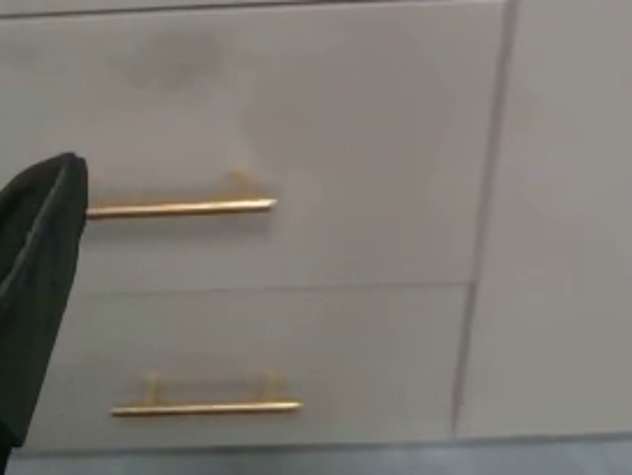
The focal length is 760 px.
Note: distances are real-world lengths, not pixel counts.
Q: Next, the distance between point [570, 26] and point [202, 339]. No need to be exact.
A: around 35 cm
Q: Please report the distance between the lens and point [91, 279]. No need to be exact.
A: around 53 cm
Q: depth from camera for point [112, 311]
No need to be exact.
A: around 55 cm
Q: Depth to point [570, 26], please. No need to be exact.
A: around 38 cm
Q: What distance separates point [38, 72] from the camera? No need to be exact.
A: around 39 cm
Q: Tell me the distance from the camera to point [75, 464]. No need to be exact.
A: around 76 cm
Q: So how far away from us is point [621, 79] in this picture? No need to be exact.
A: around 40 cm
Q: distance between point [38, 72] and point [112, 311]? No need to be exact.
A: around 22 cm
